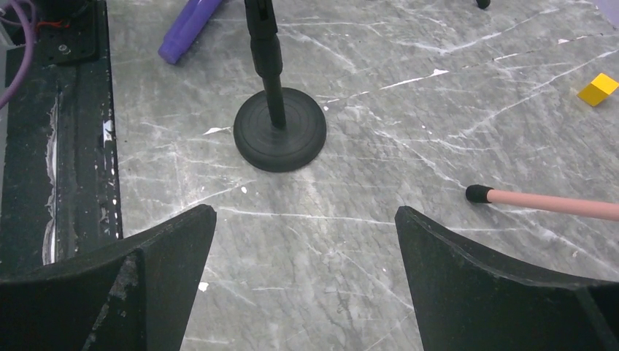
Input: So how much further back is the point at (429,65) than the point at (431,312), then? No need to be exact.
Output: about 32 centimeters
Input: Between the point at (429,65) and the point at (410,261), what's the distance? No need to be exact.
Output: about 37 centimeters
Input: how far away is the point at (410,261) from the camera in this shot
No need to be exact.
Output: about 13 centimeters
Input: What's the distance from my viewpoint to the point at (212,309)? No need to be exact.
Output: about 31 centimeters
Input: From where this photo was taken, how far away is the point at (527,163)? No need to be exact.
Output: about 37 centimeters
